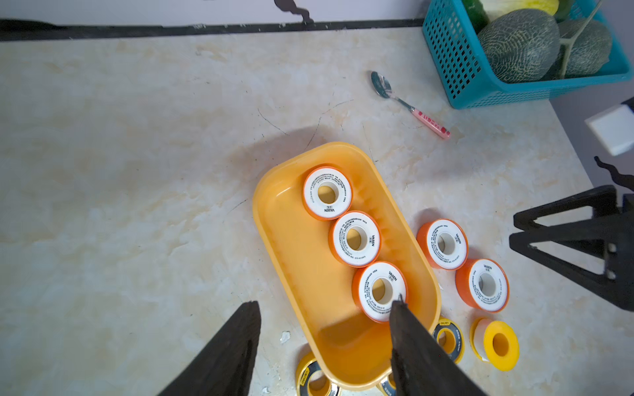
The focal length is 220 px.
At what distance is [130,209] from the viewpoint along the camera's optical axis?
0.274 m

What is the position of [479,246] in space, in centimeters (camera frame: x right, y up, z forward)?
(26.0, -8.5, 36.0)

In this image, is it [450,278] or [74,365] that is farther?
[450,278]

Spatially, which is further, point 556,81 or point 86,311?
point 556,81

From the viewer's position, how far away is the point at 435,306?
0.854 feet

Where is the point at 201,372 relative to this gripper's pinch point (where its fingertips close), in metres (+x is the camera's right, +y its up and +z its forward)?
(-0.032, 0.004, -0.035)

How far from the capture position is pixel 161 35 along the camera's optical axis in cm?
34.3

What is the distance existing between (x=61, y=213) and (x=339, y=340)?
363 mm

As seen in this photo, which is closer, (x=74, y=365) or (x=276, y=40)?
(x=74, y=365)

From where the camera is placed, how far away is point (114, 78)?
30.9cm

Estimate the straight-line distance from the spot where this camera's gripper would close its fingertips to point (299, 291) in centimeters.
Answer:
20.3

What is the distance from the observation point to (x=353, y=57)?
0.405 m

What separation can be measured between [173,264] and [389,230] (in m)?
0.277

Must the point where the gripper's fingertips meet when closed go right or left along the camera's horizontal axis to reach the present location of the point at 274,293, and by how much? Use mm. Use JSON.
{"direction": "left", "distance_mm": 58}

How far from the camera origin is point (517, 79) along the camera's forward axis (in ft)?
1.148

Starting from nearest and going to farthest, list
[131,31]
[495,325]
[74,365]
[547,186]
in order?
[74,365]
[495,325]
[131,31]
[547,186]

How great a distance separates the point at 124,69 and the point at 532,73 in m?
0.606

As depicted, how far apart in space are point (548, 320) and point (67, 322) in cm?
64.9

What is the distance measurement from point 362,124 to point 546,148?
39.5 centimetres

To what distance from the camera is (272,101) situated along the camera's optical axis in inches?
13.78

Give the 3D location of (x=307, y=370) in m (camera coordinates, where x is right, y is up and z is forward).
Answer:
(-0.014, -0.196, 0.258)

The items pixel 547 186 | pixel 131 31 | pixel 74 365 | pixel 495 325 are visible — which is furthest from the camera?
pixel 547 186

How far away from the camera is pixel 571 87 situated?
388mm

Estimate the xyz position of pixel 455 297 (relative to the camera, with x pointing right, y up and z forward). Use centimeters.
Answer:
(20.4, -15.1, 33.3)

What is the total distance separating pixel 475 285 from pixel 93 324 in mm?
478

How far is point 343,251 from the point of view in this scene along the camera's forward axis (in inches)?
11.36

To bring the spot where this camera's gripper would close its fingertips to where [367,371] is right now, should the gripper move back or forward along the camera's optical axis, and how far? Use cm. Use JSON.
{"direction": "forward", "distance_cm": 14.7}
